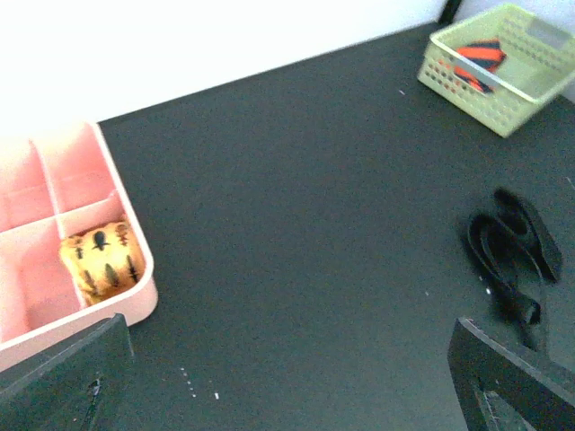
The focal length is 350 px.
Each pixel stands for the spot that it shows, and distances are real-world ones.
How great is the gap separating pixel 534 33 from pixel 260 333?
81.7cm

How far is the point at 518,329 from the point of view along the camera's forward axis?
400mm

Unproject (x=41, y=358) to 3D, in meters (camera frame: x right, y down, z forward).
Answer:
(-0.049, 0.028, 0.070)

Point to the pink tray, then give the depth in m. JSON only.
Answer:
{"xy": [36, 224], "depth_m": 0.337}

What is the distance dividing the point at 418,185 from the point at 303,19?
368 millimetres

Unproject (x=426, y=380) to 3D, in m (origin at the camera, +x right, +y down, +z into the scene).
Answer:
(0.141, 0.165, 0.356)

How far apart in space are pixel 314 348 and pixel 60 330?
9.07 inches

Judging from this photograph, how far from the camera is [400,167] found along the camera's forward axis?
526mm

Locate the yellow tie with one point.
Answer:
[103,260]

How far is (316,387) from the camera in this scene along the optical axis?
1.121 ft

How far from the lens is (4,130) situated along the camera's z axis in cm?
36.8

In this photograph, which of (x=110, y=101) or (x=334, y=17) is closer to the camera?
(x=110, y=101)

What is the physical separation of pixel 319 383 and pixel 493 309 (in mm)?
228

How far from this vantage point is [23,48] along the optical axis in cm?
41.3

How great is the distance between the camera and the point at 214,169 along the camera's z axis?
0.485m

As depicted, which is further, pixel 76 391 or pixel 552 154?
pixel 552 154

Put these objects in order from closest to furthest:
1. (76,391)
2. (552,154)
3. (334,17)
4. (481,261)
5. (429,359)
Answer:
1. (76,391)
2. (429,359)
3. (481,261)
4. (552,154)
5. (334,17)

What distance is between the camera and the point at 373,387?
0.347m

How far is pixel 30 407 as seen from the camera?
6.0 centimetres
